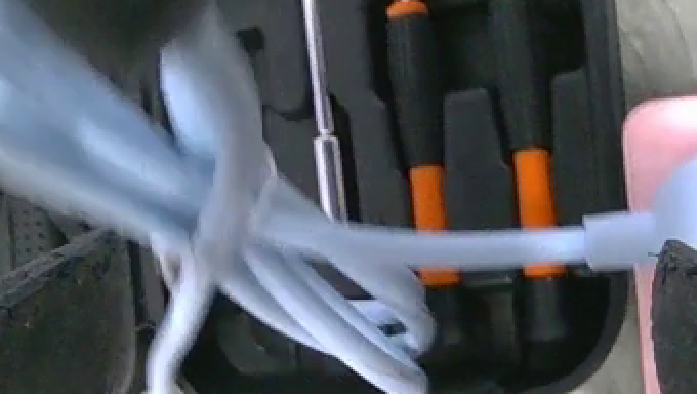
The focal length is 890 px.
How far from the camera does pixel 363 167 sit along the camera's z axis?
0.817ft

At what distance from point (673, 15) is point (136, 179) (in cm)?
15.8

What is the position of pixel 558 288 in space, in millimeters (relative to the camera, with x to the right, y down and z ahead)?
(54, 23, 223)

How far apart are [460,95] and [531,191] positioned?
3.3cm

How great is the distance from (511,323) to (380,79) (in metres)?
0.076

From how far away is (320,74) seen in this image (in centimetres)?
25.4

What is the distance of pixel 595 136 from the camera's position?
0.216m

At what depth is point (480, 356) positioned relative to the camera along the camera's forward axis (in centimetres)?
23.6

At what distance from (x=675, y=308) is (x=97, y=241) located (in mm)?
89

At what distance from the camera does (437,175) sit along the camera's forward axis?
238mm

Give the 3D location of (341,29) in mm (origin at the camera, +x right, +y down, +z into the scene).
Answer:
(-2, -48, 251)

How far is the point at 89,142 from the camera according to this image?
0.137m

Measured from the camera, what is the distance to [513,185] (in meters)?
0.229

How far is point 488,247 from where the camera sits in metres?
0.209

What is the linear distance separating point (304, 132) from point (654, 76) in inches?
3.94

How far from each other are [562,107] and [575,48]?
0.053 ft

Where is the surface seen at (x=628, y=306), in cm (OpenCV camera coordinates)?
(7.0, 2.7, 21.7)

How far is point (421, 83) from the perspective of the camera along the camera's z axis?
0.239m
